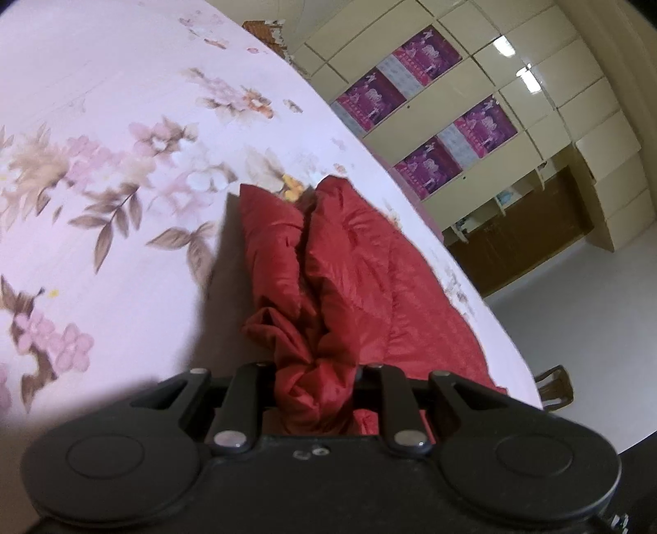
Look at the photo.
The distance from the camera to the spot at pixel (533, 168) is 2.01 m.
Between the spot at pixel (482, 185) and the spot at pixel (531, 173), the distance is 0.62 m.
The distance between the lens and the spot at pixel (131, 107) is 0.21 m.
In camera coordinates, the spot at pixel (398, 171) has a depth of 2.40 m.
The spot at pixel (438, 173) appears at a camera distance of 2.32 m.
